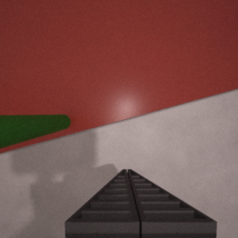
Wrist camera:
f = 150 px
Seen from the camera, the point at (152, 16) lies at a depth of 32.9 inches.
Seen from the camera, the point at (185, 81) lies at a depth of 33.5 inches.
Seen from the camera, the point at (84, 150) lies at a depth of 8.8 inches.
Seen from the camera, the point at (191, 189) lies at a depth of 8.9 inches.
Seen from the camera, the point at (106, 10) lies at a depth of 32.7 inches.
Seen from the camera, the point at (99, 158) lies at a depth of 8.8 inches.
